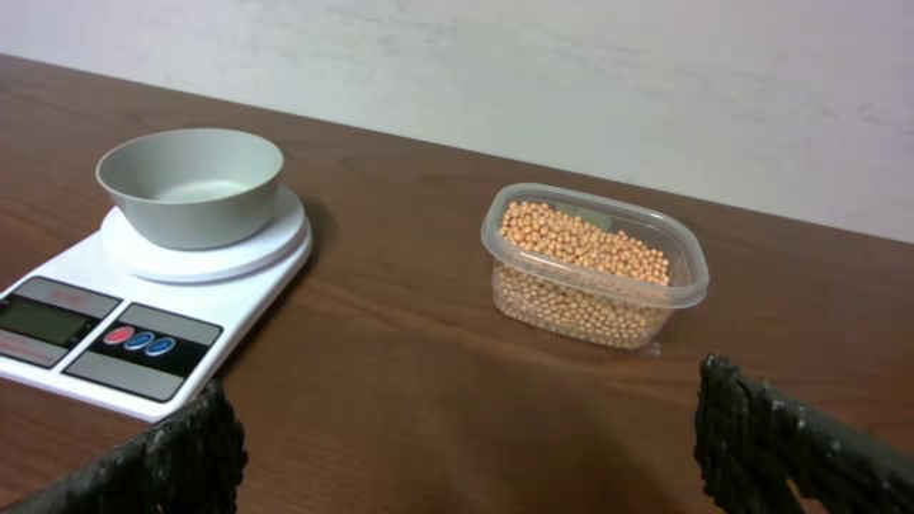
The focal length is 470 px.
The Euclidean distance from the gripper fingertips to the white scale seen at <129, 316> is 28 centimetres.
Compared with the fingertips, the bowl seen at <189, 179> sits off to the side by 22 centimetres to the left.
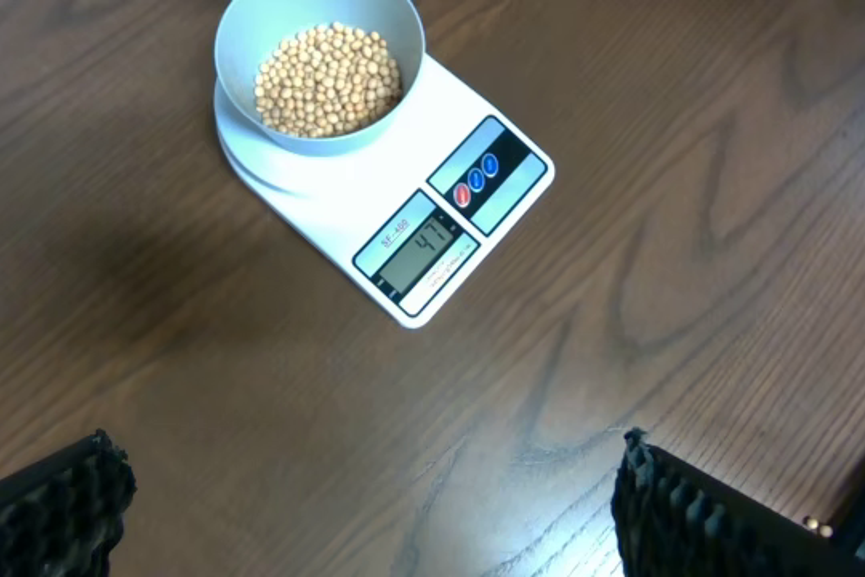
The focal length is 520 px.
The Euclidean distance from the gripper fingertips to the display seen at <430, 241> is 26 centimetres.
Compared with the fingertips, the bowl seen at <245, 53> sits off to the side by 8 centimetres to the left.
